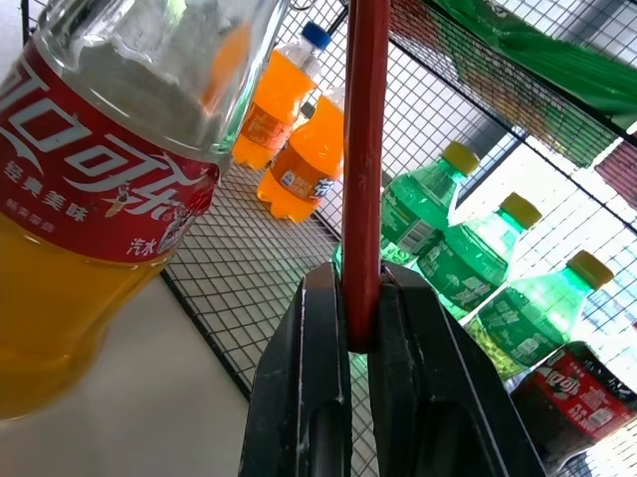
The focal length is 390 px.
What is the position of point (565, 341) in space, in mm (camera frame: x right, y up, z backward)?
(196, -81, -301)

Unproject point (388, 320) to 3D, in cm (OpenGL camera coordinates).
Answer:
(1.4, -1.5, -7.3)

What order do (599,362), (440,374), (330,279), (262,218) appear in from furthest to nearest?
(262,218)
(599,362)
(330,279)
(440,374)

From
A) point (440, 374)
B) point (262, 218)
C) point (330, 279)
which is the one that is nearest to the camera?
point (440, 374)

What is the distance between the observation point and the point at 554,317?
29.8 cm

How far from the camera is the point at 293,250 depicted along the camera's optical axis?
0.36 meters

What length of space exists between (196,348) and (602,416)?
27.9 centimetres

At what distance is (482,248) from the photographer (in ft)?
0.97

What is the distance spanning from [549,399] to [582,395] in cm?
2.2

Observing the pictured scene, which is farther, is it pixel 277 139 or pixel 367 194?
pixel 277 139

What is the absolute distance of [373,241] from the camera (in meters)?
0.08

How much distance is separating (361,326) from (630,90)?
0.612ft

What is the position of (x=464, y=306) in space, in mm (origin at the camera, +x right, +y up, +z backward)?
(117, -54, -305)

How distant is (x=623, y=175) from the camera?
0.919 feet

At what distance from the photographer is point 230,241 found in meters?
0.30

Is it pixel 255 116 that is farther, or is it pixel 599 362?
pixel 255 116

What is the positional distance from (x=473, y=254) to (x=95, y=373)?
0.26m

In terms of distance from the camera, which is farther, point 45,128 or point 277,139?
point 277,139

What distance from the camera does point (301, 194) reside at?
0.38 meters

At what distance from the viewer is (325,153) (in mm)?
356

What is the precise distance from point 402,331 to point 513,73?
0.708 ft

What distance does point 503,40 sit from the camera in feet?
0.66

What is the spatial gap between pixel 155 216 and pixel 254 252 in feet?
0.69
